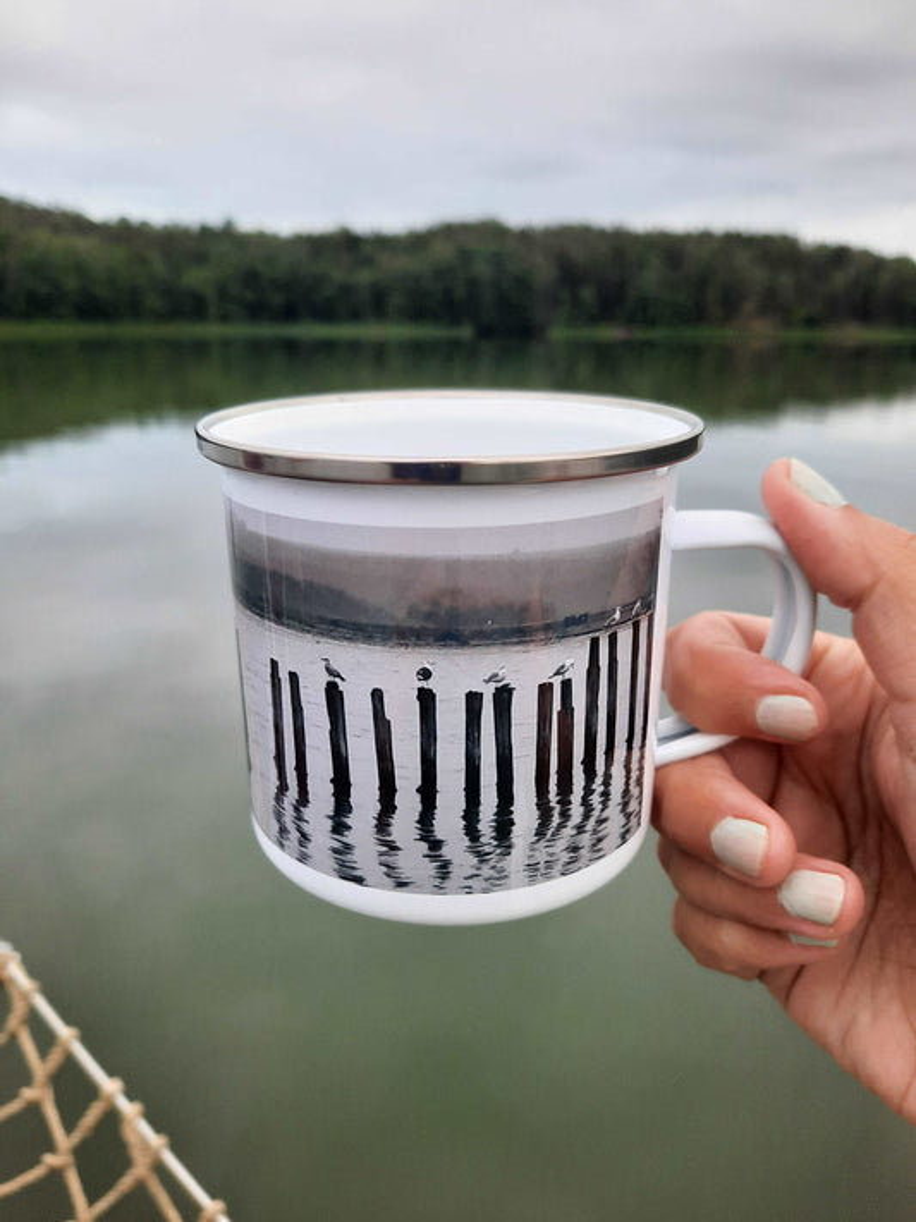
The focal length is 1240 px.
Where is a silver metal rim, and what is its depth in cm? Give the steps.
Location: (447, 466)
Opposite edges: (200, 449), (698, 446)
Apparent size = sqrt((698 - 200)**2 + (449 - 446)**2) = 498 px
Physical size ~ 7.7 cm
Depth = focal length * physical size / apparent size = 1240 * 7.7 / 498 = 19.2 cm
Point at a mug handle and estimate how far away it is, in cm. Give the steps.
Location: (782, 623)
Opposite edges: (714, 750), (758, 516)
Apparent size = sqrt((758 - 714)**2 + (750 - 516)**2) = 238 px
Physical size ~ 5.0 cm
Depth = focal length * physical size / apparent size = 1240 * 5.0 / 238 = 26.1 cm
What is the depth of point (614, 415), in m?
0.256
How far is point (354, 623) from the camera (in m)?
0.201
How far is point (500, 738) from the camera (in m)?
0.204
